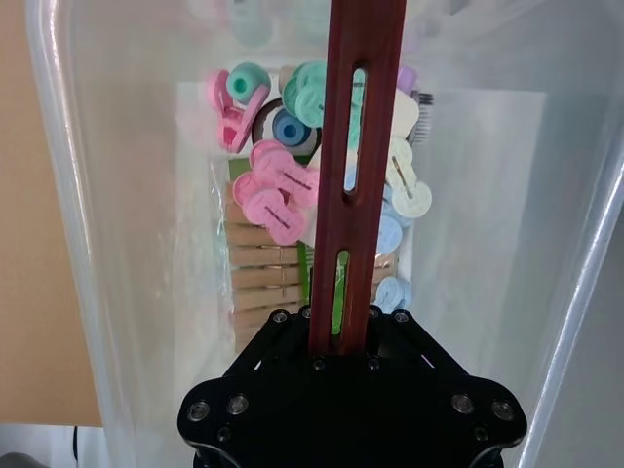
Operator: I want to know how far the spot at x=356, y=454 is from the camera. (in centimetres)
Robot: About 9.5 cm from the camera.
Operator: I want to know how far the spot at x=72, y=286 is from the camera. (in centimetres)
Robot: About 37.3 cm from the camera.
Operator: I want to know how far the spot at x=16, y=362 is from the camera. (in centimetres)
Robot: About 39.1 cm from the camera.
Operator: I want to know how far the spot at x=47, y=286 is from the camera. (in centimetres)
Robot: About 37.2 cm from the camera.
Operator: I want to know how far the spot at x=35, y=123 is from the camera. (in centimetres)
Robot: About 33.8 cm from the camera.
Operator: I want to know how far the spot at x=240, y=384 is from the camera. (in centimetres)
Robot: About 11.6 cm from the camera.
